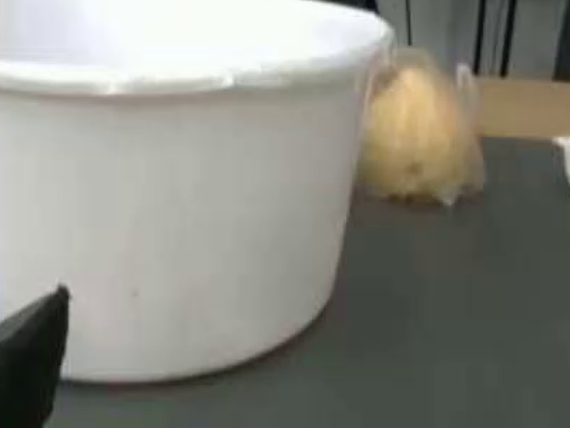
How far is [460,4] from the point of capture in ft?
9.884

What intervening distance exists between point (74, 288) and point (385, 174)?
0.790ft

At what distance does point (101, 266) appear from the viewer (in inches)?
8.93

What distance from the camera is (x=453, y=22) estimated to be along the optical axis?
3.030 meters

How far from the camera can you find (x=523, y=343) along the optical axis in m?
0.298

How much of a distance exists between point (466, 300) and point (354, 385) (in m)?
0.091

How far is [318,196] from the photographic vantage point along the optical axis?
261mm

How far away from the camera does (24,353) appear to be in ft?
0.346

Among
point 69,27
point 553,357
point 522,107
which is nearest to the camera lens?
point 553,357

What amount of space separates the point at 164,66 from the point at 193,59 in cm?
1.7

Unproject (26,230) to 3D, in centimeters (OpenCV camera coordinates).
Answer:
(-8.4, 0.4, 22.3)

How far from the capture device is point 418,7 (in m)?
3.022

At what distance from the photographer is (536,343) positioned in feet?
0.979

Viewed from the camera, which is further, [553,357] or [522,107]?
[522,107]

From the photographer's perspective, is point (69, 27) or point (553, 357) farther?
point (69, 27)

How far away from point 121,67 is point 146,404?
0.638 ft

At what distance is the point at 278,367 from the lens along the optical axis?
0.885 ft

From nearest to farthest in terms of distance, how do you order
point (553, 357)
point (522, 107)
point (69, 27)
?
point (553, 357) → point (69, 27) → point (522, 107)

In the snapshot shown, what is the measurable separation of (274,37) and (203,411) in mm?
187

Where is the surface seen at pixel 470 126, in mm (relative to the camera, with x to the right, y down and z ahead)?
(118, -40, 449)

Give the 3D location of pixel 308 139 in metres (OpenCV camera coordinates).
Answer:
(0.008, -0.019, 0.243)
